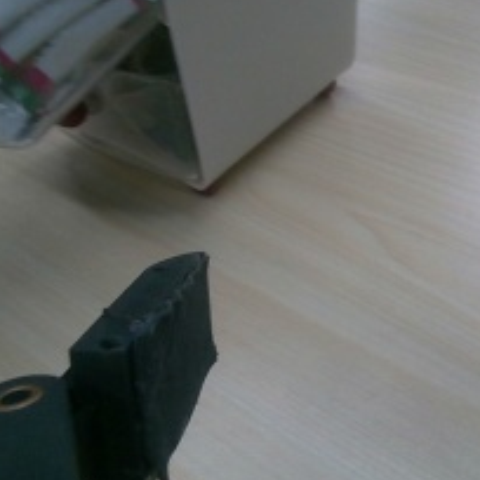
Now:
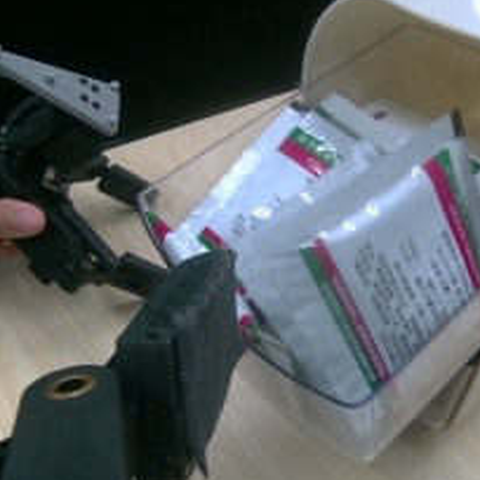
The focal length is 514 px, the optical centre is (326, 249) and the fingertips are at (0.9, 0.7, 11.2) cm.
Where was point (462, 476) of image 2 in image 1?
[241, 229]
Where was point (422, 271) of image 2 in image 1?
out of view
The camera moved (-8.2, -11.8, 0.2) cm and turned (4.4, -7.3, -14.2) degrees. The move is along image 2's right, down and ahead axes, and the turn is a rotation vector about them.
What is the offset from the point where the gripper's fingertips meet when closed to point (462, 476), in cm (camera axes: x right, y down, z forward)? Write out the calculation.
Match in image 1: (241, 229)
Lens distortion: small
Without the rotation = (241, 229) rotated by (-4.4, 7.3, 14.2) degrees = (309, 256)
Shift in y = 256 - 476 = -220 px
Pixels from centre = 256 - 249 = 7 px
Depth = (focal length * move down - pixels from centre * move ahead) / shift = (514 * (-11.8) - 7 * 0.2) / (-220) = (-6065.2 - 1.4) / (-220) = -6066.6 / (-220) = 27.6 cm
Right of the camera = (x - centre x) * depth / focal length = (462 - 326) * 27.6 / 514 = 7.3 cm
Down from the camera = (y - centre y) * depth / focal length = (476 - 249) * 27.6 / 514 = 12.2 cm
Offset = (right, down, depth) - fingertips = (7.3, 12.2, 27.6) - (0.9, 0.7, 11.2) = (6.4, 11.5, 16.4) cm
Between the fingers? no
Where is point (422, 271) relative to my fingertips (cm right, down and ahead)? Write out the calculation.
Match in image 1: out of view, so can't triangulate
Estimated depth ≈ 16.3 cm
Right of the camera = (x - centre x) * depth / focal length = (422 - 326) * 16.3 / 514 = 3.0 cm
Down from the camera = (y - centre y) * depth / focal length = (271 - 249) * 16.3 / 514 = 0.7 cm
Offset = (right, down, depth) - fingertips = (3.0, 0.7, 16.3) - (0.9, 0.7, 11.2) = (2.1, 0.0, 5.1) cm
Between the fingers? no
